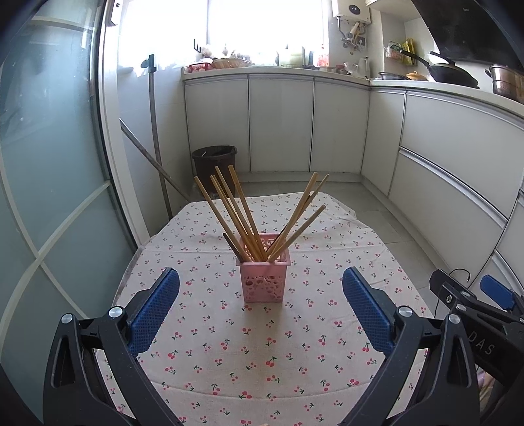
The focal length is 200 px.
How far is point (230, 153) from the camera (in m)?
1.020
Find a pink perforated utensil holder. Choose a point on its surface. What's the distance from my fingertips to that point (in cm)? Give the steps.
Where the fingertips would meet: at (261, 266), depth ≈ 13.1 cm
Pink perforated utensil holder: at (263, 280), depth ≈ 29.8 cm
Ahead = object depth - fingertip depth = 29.8 - 13.1 = 16.7 cm
Right of the fingertips ≈ 0.3 cm
Down from the fingertips ≈ 6.6 cm
Total distance = sqrt(ahead^2 + right^2 + down^2) = sqrt(16.7^2 + 0.3^2 + 6.6^2) = 18.0 cm
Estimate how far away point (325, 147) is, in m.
1.252
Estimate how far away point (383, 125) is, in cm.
97.1
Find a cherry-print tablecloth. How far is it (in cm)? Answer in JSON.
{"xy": [262, 353], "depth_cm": 24.9}
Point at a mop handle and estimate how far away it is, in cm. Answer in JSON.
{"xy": [155, 130], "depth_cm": 59.9}
